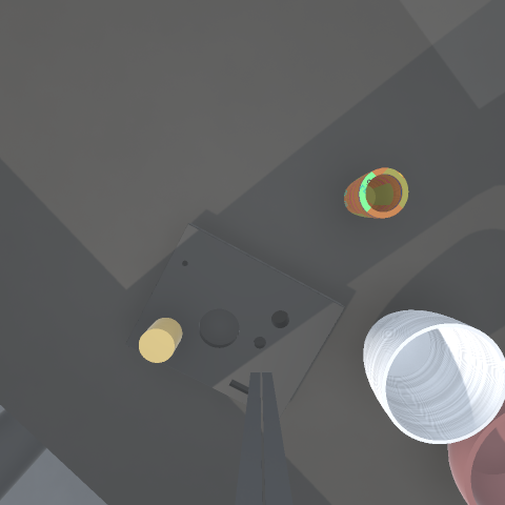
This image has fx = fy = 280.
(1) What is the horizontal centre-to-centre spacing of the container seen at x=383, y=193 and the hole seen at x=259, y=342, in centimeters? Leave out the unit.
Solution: 13
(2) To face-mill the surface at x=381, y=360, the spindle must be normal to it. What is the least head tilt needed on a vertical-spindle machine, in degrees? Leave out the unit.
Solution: 89
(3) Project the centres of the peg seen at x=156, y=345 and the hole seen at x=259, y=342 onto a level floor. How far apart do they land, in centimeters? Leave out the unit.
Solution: 7
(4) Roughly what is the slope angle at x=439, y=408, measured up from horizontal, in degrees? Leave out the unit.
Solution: 83
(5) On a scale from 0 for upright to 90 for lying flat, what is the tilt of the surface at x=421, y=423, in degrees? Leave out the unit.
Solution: 3
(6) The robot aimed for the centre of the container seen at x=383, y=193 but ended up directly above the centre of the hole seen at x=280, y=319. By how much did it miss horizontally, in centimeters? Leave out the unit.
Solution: 11
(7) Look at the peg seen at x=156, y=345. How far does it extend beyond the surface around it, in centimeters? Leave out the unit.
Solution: 2
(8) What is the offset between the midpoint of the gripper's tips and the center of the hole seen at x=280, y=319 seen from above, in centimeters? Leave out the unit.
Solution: 2
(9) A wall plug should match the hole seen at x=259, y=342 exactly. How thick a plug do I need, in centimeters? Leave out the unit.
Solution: 1
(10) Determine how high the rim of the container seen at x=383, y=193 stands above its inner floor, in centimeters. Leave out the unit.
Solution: 3
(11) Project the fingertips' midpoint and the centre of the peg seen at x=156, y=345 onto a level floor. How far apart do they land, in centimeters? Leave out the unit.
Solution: 7
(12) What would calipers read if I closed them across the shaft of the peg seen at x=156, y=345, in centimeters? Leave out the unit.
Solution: 2
